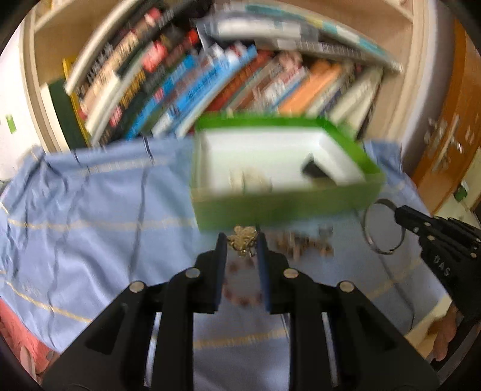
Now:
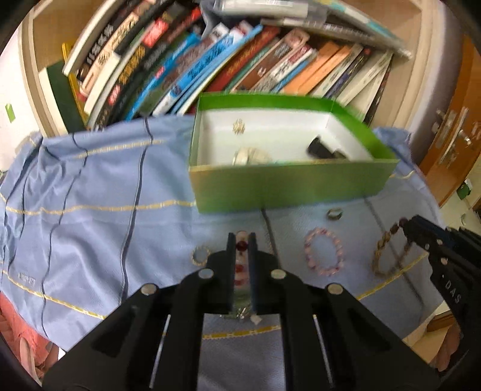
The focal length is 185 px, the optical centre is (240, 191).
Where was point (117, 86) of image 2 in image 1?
[119, 108]
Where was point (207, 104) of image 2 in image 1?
[205, 127]
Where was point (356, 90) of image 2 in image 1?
[348, 105]
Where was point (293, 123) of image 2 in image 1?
[287, 141]
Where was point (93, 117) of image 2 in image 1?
[95, 136]
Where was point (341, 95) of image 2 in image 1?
[333, 111]
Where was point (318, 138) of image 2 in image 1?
[311, 157]
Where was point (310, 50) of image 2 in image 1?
[302, 69]
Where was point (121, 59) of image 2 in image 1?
[121, 79]
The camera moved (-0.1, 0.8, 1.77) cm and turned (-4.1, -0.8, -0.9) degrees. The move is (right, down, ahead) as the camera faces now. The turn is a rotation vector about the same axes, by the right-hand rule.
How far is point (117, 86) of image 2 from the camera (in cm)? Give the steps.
In image 1: (119, 108)
Lens distortion: too large to triangulate
Depth by eye ≈ 21.1 cm
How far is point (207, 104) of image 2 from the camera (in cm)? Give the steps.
In image 1: (205, 127)
Lens distortion: too large to triangulate
Depth by eye ≈ 30.3 cm
